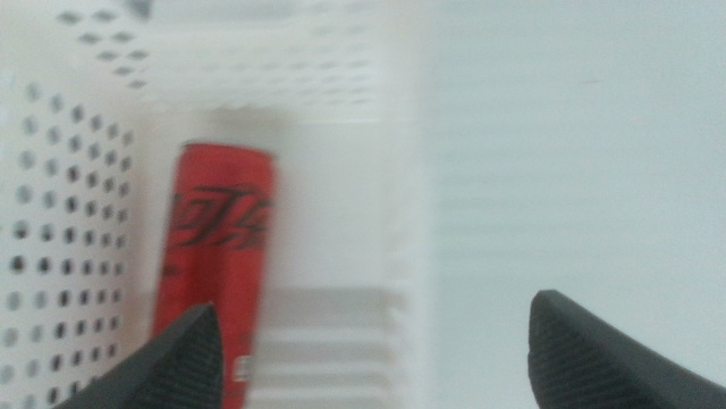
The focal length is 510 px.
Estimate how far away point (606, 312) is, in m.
0.323
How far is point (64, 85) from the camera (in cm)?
24.4
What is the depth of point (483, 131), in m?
0.348
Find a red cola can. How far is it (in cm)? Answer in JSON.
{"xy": [225, 174], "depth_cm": 25.3}
